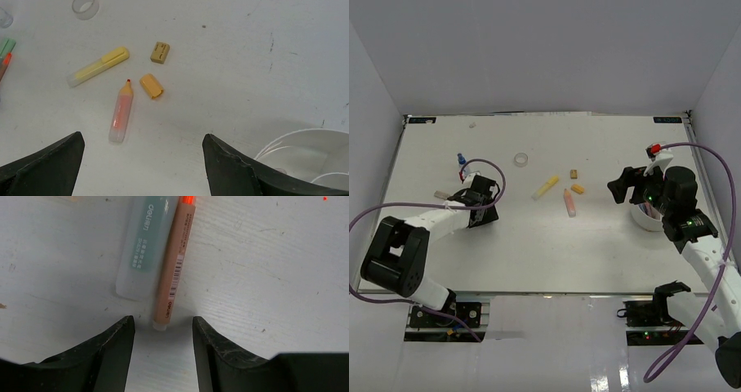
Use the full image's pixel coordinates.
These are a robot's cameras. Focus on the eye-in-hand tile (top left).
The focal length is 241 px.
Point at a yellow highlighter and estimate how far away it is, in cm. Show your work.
Pixel: (97, 65)
Opposite edges: (67, 82), (127, 50)
Size in the image = sqrt((127 - 67)^2 + (82 - 50)^2) = 68 px
Actual size ≈ 12.0 cm
Depth = focal length * actual size / size in the image = 241 * 12.0 / 68 = 42.5 cm
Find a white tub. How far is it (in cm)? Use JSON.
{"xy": [312, 146], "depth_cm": 26.7}
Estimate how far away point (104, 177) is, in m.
0.360
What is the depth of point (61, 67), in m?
0.449
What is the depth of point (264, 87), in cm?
34.4
